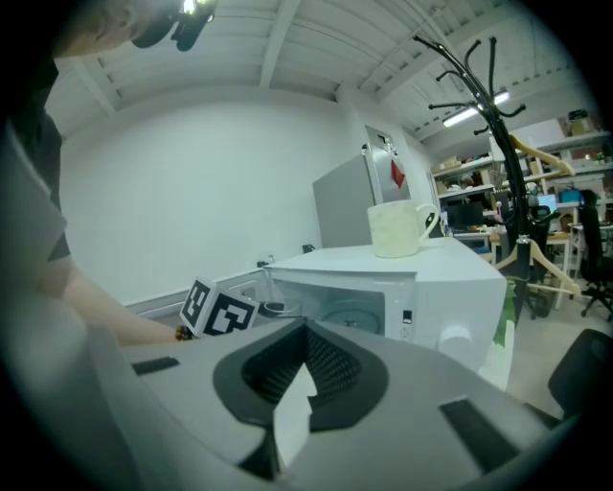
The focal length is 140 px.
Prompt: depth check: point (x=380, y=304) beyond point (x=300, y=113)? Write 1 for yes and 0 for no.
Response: 0

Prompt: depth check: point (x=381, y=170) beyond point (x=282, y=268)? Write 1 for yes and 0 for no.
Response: 1

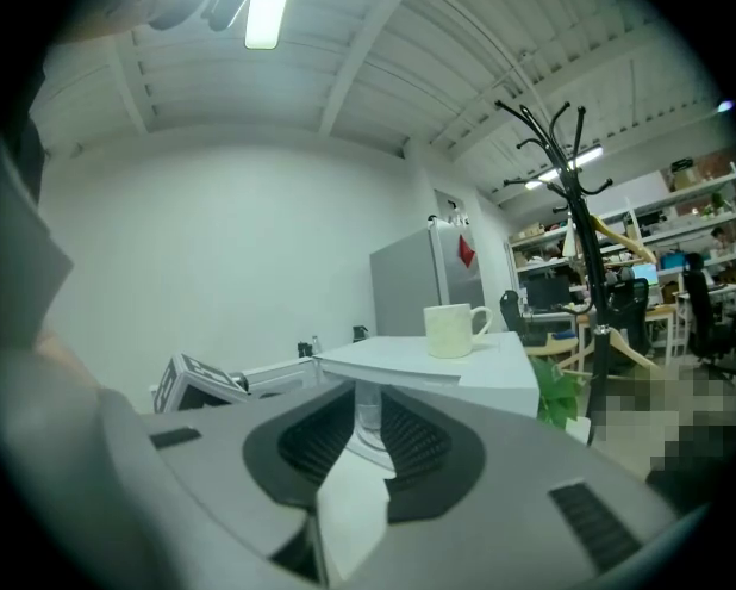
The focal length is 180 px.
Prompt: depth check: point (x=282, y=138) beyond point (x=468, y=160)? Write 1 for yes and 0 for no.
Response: 0

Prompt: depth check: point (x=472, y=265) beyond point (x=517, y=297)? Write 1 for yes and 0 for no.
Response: 0

